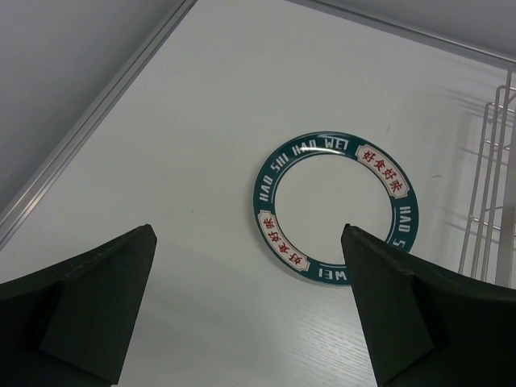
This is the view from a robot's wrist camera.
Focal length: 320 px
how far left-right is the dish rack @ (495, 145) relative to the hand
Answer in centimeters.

right: 30.9 cm

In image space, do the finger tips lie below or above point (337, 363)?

above

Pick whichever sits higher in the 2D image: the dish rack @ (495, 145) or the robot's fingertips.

the dish rack @ (495, 145)

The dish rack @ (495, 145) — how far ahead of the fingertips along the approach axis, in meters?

0.221 m

